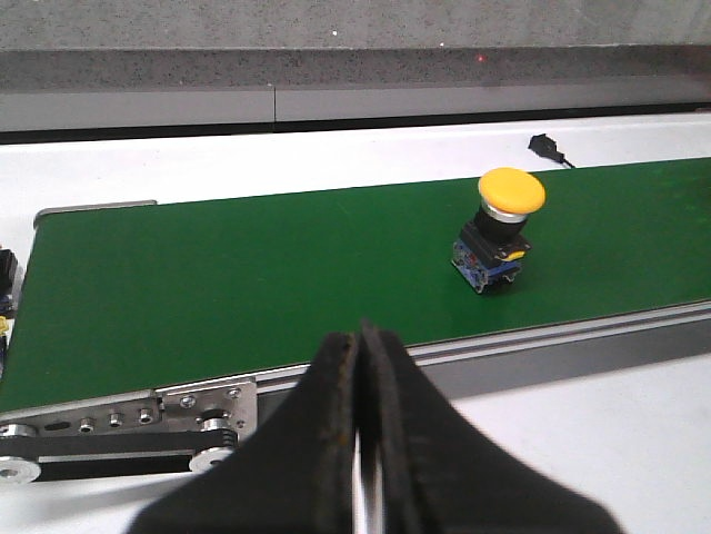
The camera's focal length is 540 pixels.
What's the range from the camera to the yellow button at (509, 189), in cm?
30.7 centimetres

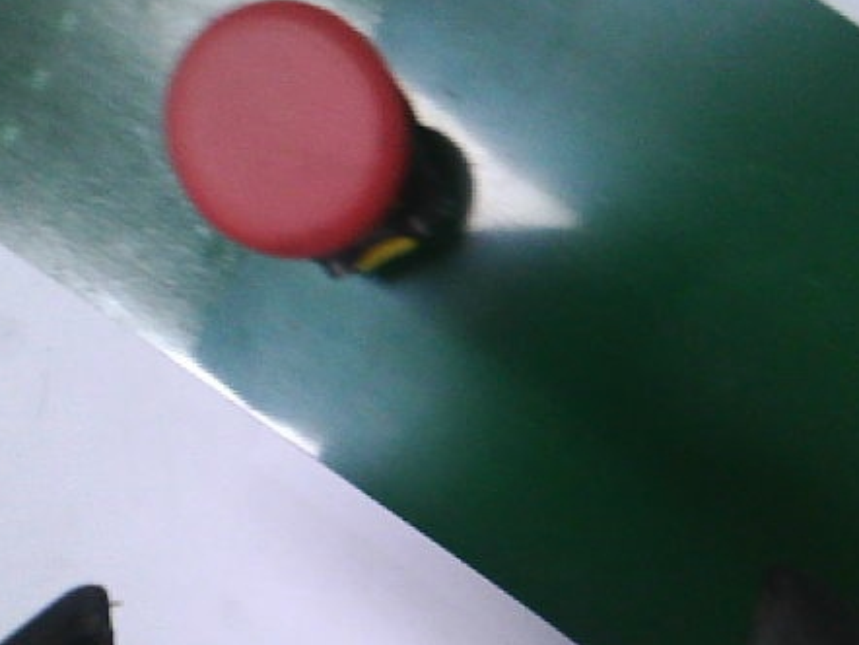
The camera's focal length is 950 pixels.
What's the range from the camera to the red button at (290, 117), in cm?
15.2 centimetres

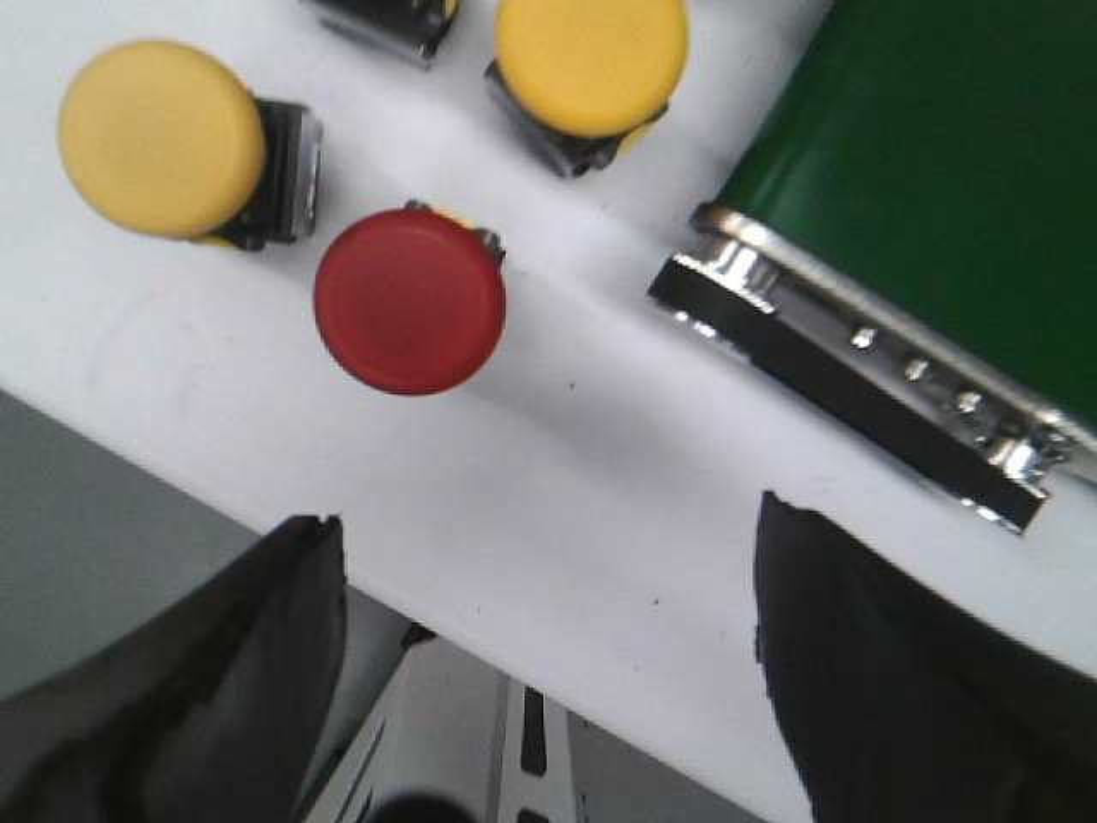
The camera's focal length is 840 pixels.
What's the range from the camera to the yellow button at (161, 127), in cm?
16.1 centimetres

